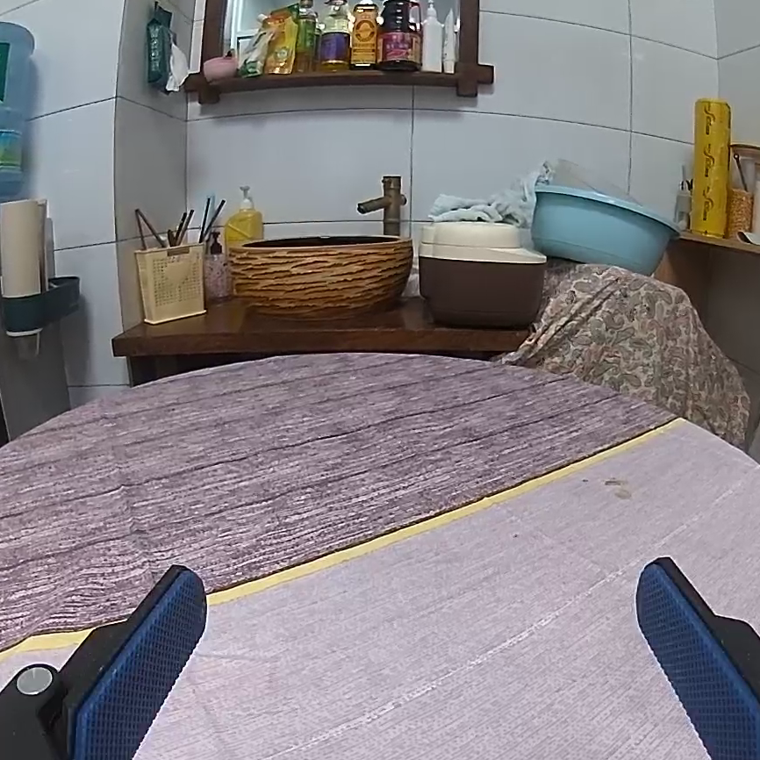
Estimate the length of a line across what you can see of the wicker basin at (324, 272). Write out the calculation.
Actual size: about 15.0 cm
Edge pixels: (321, 237), (321, 318)
Size in the image = 318 - 237 = 81 px
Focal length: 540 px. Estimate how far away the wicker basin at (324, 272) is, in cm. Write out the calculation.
Distance from the camera = focal length * actual size / size in the image = 540 * 15.0 / 81 = 100.0 cm
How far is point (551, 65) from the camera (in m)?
1.176
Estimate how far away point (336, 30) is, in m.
1.048
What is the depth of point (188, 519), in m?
0.359
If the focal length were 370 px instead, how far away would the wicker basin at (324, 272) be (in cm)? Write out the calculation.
Distance from the camera = focal length * actual size / size in the image = 370 * 15.0 / 81 = 68.5 cm
